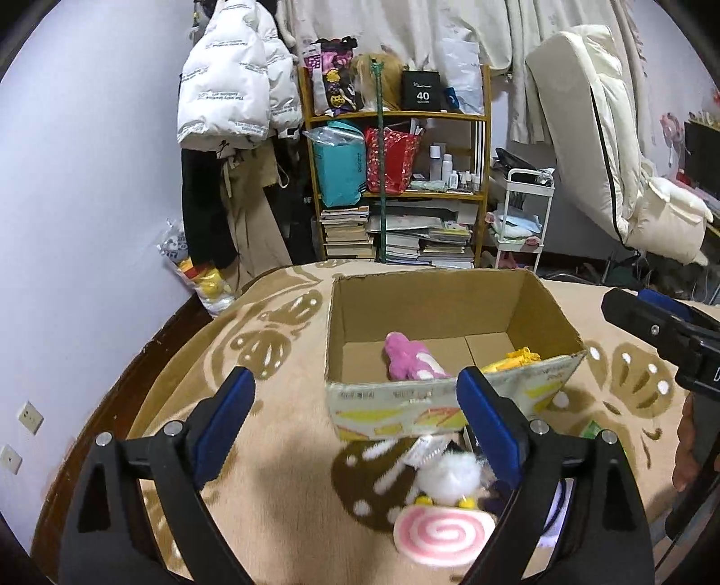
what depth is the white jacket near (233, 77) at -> Roughly 539 millimeters from the viewpoint.
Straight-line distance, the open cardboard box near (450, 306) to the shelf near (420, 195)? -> Straight line: 794 millimeters.
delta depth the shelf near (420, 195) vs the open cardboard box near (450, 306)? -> Close to 677 millimeters.
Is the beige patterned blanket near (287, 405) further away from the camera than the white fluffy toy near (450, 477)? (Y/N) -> Y
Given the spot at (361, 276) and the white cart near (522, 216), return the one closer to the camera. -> It looks like the spot at (361, 276) is nearer.
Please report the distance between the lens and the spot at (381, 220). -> I'd say 980 millimeters.
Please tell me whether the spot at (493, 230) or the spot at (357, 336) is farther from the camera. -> The spot at (493, 230) is deeper.
